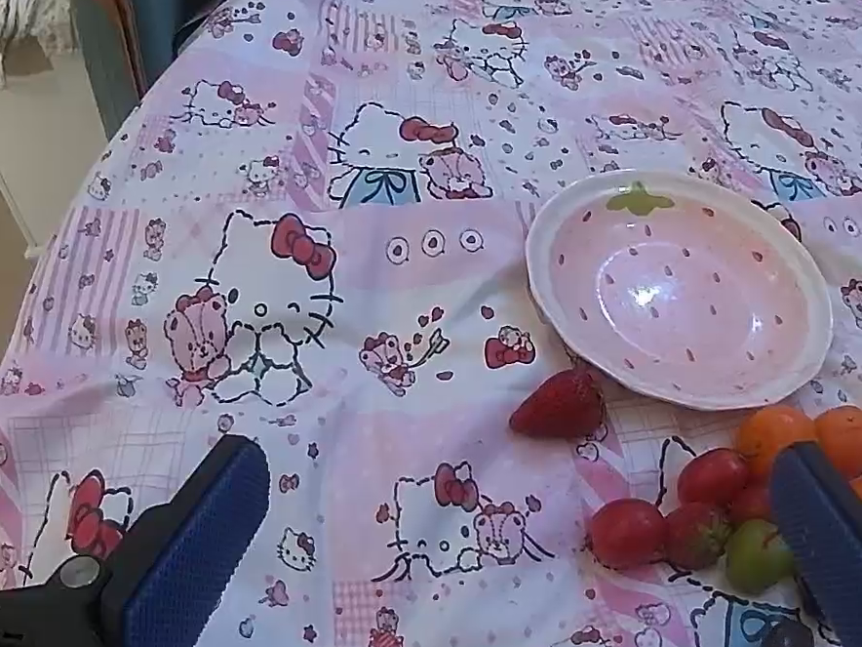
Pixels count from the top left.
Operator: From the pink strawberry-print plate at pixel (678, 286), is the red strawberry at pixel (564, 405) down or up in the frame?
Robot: Down.
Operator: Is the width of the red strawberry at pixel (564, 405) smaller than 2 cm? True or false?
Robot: False.
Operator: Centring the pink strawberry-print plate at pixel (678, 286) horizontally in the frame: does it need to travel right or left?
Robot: Left.
